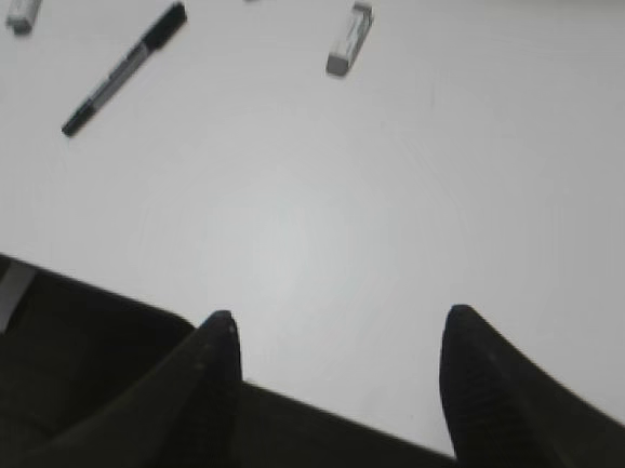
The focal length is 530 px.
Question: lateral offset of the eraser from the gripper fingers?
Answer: 1.1 cm right

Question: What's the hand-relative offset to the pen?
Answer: 16.1 cm left, 2.4 cm up, 33.4 cm forward

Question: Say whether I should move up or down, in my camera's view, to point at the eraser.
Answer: up

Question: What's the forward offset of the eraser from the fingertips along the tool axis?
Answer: 34.0 cm

